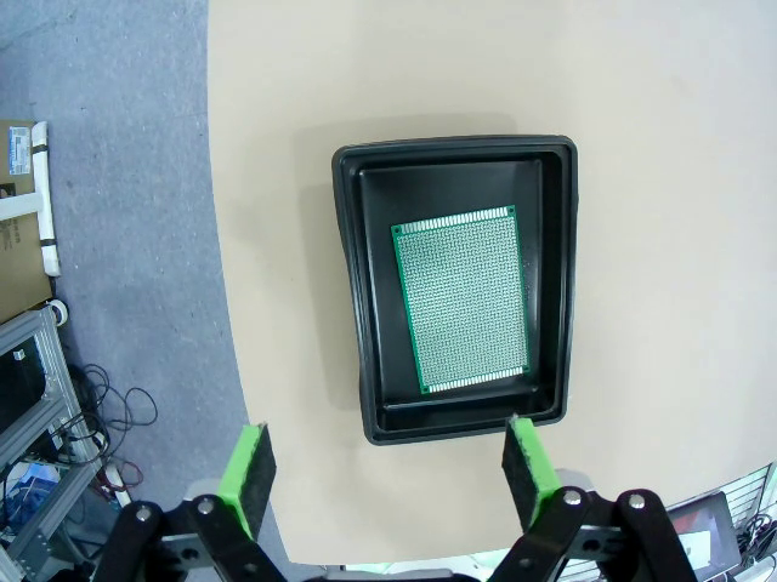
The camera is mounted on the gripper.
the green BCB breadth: 8.0 cm
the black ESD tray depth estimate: 25.0 cm
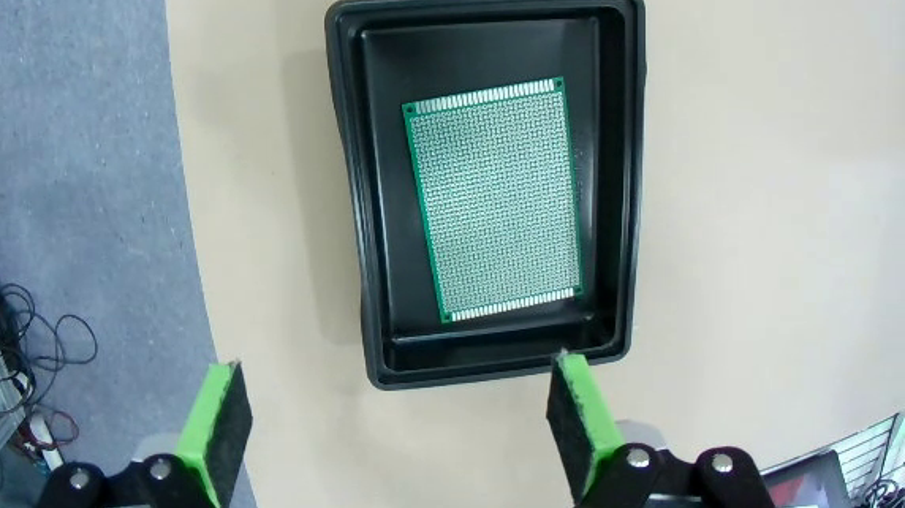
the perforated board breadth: 8.0 cm
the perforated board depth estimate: 28.2 cm
